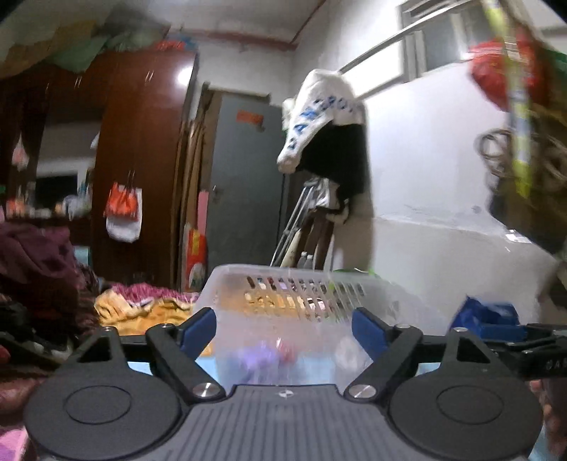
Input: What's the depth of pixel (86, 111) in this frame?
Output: Pixel (86, 111) sits about 1.7 metres away.
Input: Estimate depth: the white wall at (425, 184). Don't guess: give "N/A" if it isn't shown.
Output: Roughly 0.9 metres from the viewpoint.
